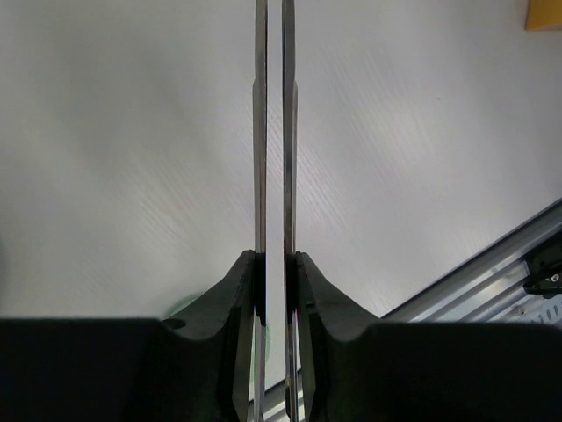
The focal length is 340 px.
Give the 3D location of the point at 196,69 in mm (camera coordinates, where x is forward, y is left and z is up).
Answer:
(262, 66, 112)

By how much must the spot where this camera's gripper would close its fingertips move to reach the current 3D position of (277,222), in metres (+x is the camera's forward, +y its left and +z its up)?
(0.164, 0.003, 0.011)

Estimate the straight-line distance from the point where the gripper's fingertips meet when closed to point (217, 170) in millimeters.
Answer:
160

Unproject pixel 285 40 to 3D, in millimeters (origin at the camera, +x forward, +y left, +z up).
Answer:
(265, -3, 135)

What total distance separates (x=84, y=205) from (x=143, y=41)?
136mm

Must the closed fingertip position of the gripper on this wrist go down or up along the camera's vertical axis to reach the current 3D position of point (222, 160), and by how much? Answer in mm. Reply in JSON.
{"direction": "up", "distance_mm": 64}

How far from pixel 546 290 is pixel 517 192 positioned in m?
0.127

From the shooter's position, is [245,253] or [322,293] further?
[245,253]

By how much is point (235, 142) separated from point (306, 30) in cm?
10.5

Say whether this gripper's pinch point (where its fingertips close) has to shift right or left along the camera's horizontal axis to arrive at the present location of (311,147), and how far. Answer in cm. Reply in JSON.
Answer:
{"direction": "right", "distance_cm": 2.7}

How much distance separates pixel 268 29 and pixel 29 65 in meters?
0.174

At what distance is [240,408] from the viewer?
8.7 cm

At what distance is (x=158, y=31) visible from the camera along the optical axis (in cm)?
25.0

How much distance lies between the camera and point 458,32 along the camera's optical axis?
0.957 ft

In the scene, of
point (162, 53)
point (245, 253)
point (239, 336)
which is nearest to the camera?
point (239, 336)

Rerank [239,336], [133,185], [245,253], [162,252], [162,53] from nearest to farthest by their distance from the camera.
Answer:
[239,336] → [245,253] → [162,53] → [133,185] → [162,252]

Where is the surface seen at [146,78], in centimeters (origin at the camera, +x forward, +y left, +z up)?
(25.8, 10.3, 10.3)

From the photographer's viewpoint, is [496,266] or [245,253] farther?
[496,266]

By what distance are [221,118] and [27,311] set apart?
0.238 m

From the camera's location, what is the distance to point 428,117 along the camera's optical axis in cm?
31.0

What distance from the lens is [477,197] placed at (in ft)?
1.136

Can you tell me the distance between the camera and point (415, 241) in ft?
1.142

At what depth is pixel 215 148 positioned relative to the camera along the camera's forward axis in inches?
11.15

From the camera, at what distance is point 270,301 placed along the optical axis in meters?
0.338

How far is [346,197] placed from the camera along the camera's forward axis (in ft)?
1.046

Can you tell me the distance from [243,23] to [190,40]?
42 millimetres
